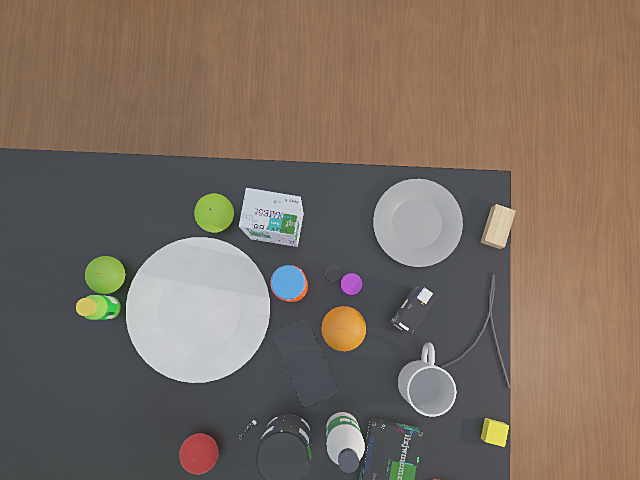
### What's the z-distance of the bottle near <98, 307> from the camera? Give it in meters. Format: JSON
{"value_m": 0.969}

### How far back from the lens is the jar near <284, 449>? Give it in meters. Format: JSON
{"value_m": 0.879}

### Depth estimate for the box near <271, 217>, please. Give it in meters. Format: JSON
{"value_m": 0.920}

### Work out how far the spot at <537, 103> is from the camera's viewpoint. Give it in meters. Format: JSON
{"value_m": 1.816}

